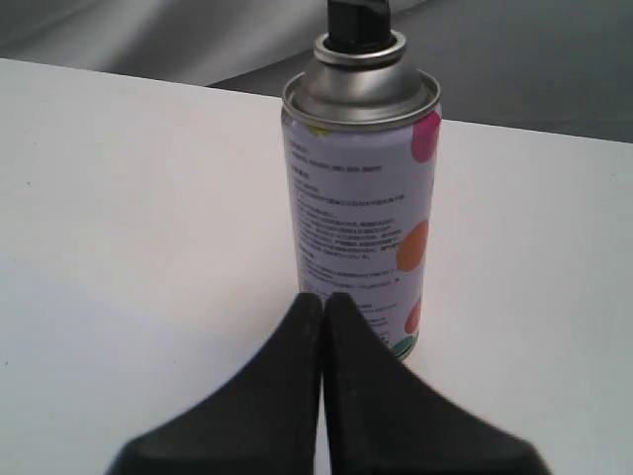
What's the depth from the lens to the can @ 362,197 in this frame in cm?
17.3 cm

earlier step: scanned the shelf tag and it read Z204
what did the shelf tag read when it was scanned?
it read Z204

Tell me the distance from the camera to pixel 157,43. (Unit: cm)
83.1 cm

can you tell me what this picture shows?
a metal canister with a silver top, a black piece on it and colored dots on its pale label stands on a white surface, with a dark pointed gripper in front of it.

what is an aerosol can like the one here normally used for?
it's used to hold something under pressure and release it when needed.

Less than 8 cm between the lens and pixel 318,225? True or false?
false

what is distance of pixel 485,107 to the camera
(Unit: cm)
71.7 cm

